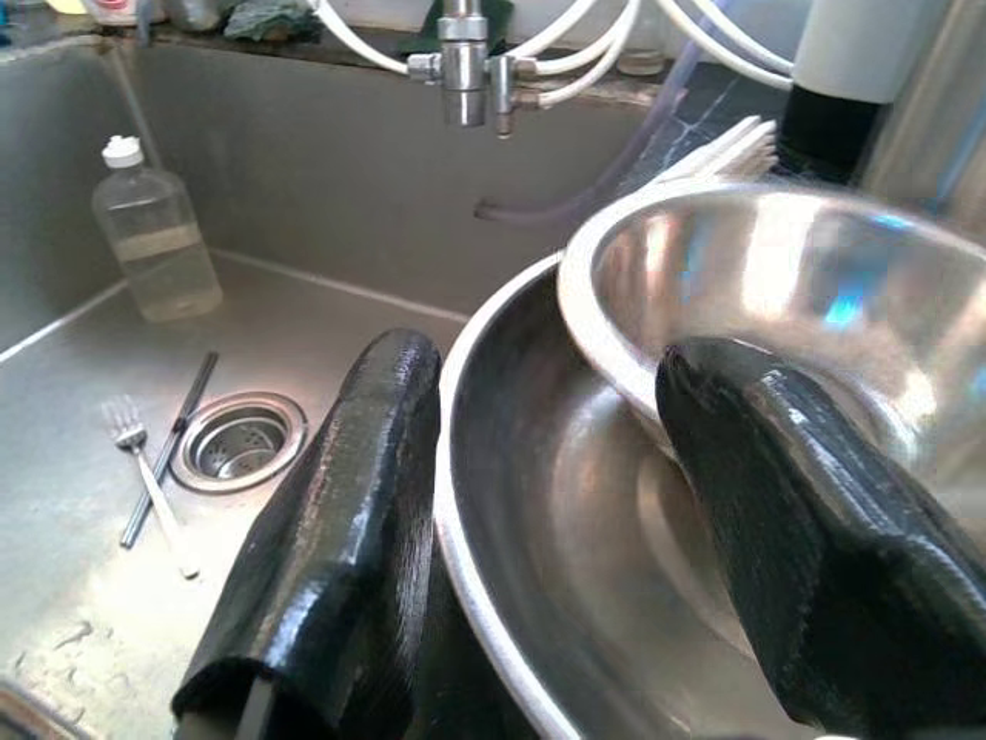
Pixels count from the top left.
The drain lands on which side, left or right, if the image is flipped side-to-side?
right

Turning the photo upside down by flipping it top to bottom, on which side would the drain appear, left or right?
left

